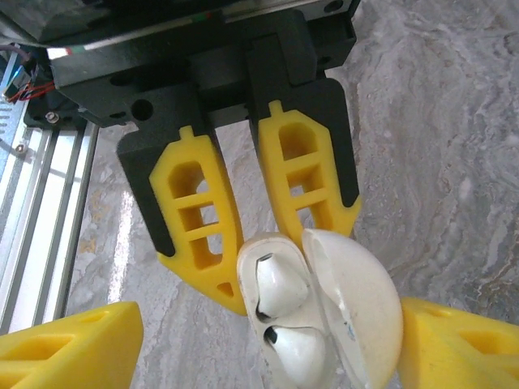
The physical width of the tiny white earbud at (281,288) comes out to 14 mm.
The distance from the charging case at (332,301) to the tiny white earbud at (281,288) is 14 mm.
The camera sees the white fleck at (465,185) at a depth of 387 mm.
